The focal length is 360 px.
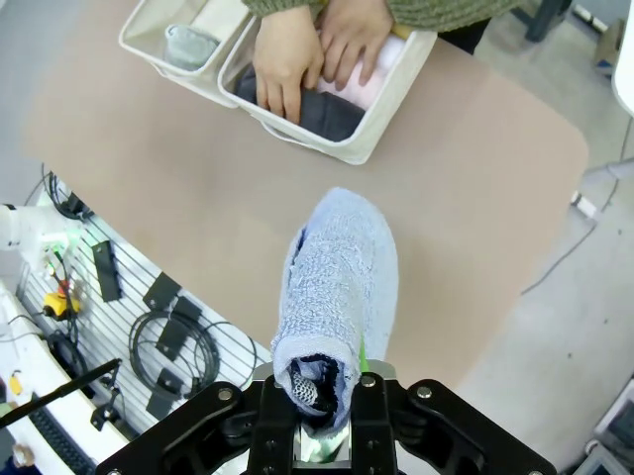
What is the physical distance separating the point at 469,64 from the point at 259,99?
344 mm

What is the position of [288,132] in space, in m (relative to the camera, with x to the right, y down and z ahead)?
(-0.038, -0.151, 0.458)

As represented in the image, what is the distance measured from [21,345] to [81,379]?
0.468 metres

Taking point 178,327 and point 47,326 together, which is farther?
point 47,326

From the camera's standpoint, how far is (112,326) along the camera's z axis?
810 mm

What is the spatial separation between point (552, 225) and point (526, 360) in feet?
3.695

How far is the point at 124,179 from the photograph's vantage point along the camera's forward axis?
62.1 cm

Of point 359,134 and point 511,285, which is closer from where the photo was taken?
point 359,134

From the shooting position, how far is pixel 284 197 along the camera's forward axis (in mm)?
562

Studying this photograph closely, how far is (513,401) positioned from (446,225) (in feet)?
4.232

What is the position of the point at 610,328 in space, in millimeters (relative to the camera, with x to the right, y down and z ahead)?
(1360, 378, 1242)

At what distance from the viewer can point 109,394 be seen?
0.802 m

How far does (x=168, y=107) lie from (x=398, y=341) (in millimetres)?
576

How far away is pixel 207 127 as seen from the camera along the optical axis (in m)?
0.583

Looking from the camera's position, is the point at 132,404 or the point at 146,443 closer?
the point at 146,443

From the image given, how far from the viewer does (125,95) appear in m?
0.617

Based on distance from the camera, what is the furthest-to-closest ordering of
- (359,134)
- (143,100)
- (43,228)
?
(43,228)
(143,100)
(359,134)

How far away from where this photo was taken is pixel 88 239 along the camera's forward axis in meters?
0.808

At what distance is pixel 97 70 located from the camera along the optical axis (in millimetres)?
633

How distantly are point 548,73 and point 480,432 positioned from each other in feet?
5.811

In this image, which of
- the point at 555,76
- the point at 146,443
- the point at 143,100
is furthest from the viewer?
the point at 555,76

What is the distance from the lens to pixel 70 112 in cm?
65.0

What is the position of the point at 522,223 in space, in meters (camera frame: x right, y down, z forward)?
(0.318, -0.036, 0.496)
